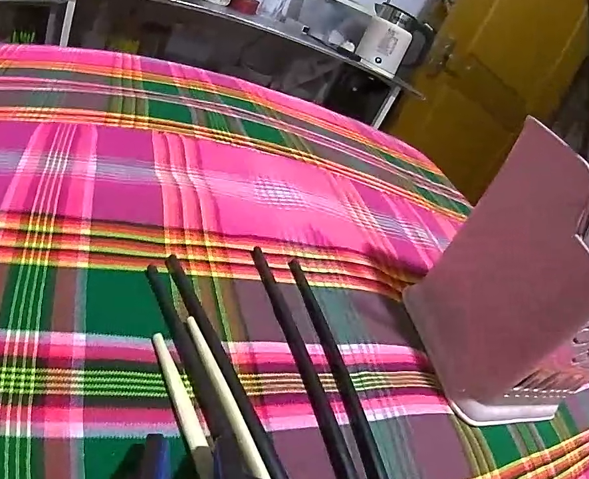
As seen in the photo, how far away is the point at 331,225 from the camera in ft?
0.881

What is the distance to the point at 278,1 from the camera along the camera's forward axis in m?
1.372

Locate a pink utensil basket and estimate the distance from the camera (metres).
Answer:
[513,289], 0.188 metres

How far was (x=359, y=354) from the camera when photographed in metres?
0.190

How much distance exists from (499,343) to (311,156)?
0.225m

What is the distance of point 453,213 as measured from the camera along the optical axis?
0.456 metres

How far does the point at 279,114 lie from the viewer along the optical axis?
43.6 cm

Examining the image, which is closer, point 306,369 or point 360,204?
point 306,369

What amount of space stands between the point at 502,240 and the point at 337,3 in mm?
1363

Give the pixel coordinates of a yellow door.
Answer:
(506, 70)

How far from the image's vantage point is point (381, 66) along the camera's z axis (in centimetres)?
124.1

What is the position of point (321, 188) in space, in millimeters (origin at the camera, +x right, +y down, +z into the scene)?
(21, -39, 308)

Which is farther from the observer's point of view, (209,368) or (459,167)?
(459,167)

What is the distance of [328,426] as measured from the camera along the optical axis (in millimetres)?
147

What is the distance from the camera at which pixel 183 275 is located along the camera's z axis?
173mm

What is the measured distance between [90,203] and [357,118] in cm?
146.3

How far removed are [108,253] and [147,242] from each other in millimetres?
21

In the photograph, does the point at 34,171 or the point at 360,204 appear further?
the point at 360,204

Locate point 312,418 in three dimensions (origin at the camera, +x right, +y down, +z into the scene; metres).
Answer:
(0.009, 0.069, 0.149)
